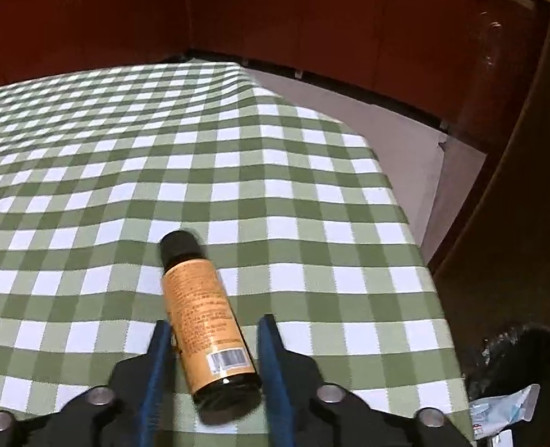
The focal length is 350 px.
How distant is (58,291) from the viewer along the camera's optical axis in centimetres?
13.3

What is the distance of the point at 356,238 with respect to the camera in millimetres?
167

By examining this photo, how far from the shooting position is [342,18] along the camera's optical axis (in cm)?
132.5

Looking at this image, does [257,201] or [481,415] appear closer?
[257,201]

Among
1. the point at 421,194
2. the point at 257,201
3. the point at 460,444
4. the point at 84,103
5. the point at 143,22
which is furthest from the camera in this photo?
the point at 143,22

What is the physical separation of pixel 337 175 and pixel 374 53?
1.449m

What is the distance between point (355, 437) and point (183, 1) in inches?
77.85

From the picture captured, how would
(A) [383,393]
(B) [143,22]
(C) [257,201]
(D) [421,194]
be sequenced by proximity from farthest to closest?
(B) [143,22], (D) [421,194], (C) [257,201], (A) [383,393]

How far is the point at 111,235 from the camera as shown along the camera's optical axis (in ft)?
0.504

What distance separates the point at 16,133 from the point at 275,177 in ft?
0.846

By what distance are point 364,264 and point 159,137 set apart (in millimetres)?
156

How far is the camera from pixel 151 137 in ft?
0.719

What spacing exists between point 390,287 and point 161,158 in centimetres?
14.8

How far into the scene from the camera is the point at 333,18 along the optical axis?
1.345m

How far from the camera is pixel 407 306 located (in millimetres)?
142

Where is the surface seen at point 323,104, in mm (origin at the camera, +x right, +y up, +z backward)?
(235, 541, -1514)

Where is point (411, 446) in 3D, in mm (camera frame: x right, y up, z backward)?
(35, -51, -65)

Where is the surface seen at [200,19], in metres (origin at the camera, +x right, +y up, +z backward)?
(-0.355, 1.119, -1.620)

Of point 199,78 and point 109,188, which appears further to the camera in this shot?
point 199,78

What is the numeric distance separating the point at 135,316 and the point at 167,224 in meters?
0.052

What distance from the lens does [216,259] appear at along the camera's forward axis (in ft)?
0.490

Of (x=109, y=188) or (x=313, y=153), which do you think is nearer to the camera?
(x=109, y=188)

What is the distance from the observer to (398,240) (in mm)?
169
